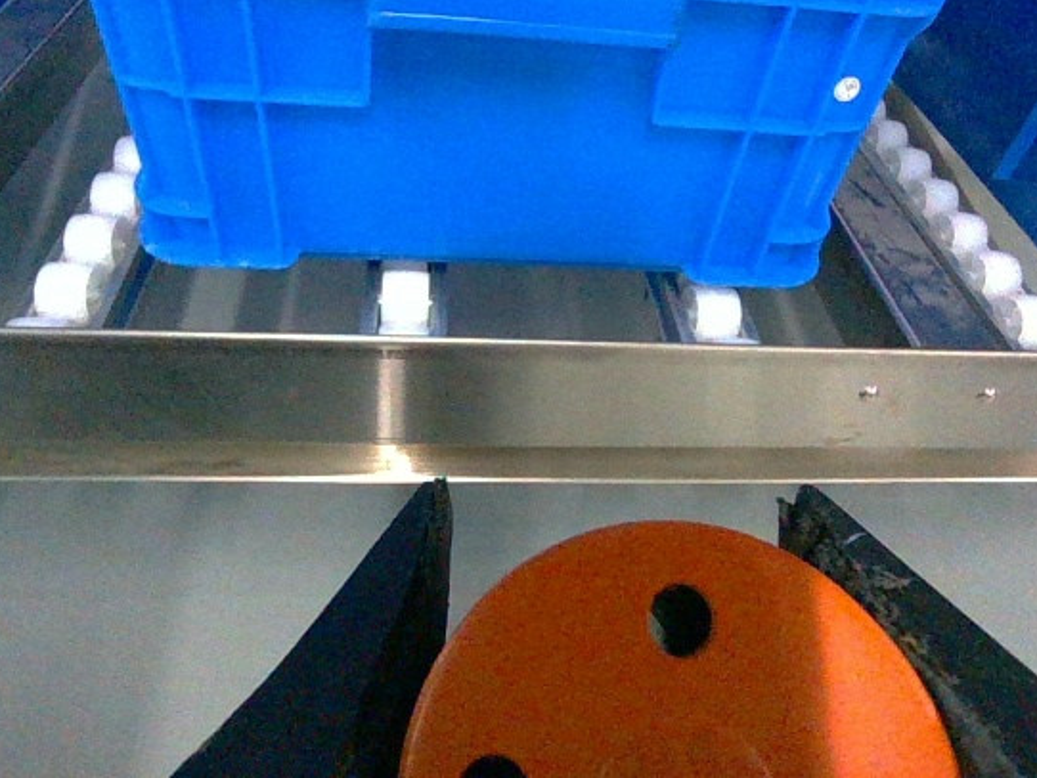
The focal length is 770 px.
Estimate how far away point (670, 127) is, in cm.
28.7
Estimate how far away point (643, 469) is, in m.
0.353
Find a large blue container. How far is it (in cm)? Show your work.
Pixel: (618, 132)
Endpoints: (113, 72), (892, 72)
Size in pixels = 892 - 113 = 779 px
True size: about 28.2 cm
Distance from the camera = focal length * true size / size in pixels = 770 * 28.2 / 779 = 27.9 cm
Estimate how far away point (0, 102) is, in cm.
40.5
